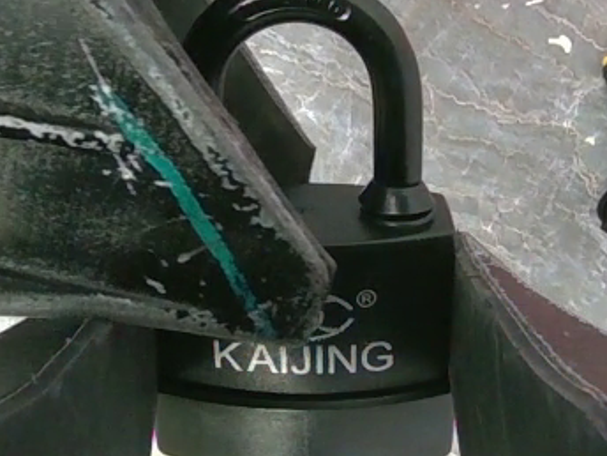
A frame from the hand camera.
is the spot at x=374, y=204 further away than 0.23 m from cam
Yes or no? No
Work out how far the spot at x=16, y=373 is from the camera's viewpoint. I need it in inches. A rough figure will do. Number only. 3
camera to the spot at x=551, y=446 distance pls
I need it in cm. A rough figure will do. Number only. 8
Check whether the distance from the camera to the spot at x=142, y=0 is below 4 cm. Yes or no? No
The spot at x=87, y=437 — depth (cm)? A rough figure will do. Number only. 9
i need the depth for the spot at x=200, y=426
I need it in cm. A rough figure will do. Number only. 14
